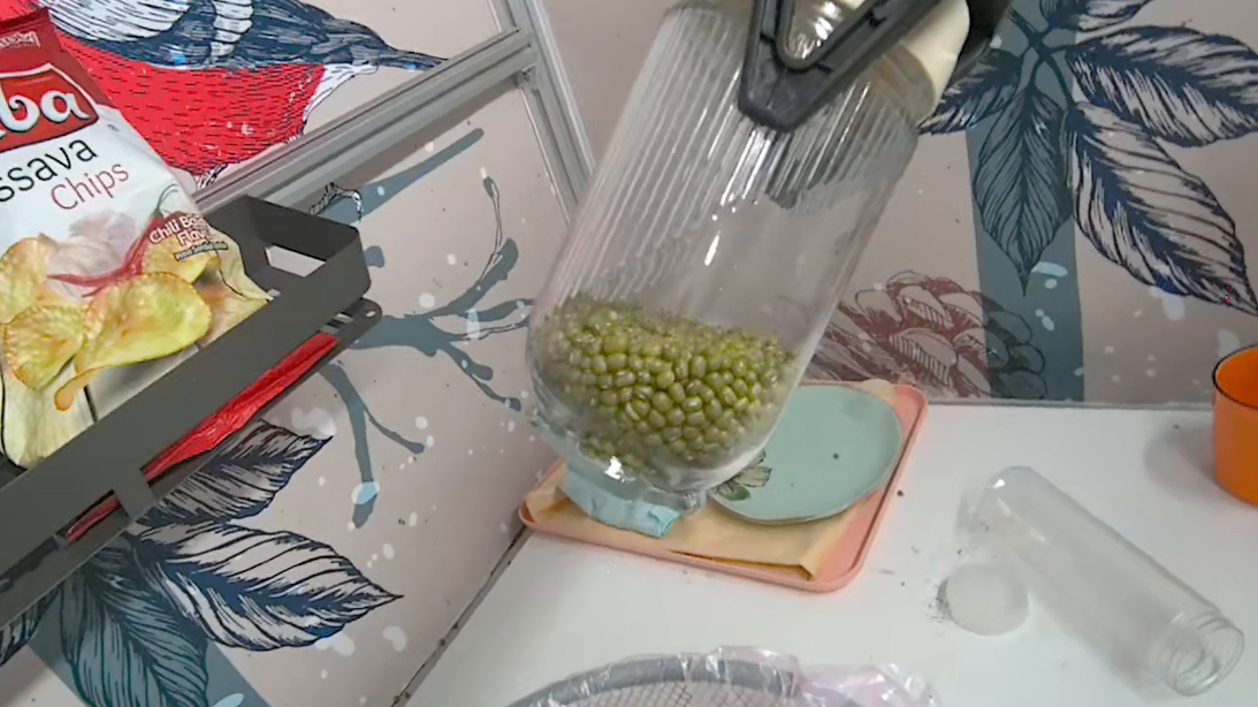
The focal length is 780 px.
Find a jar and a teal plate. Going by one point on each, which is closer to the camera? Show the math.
Jar: at (725, 221), depth ≈ 19.4 cm
Teal plate: at (832, 451), depth ≈ 75.3 cm
Comparison: 19.4 < 75.3
Closer: jar
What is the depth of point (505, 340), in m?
0.86
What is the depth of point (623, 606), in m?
0.70
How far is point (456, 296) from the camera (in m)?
0.81
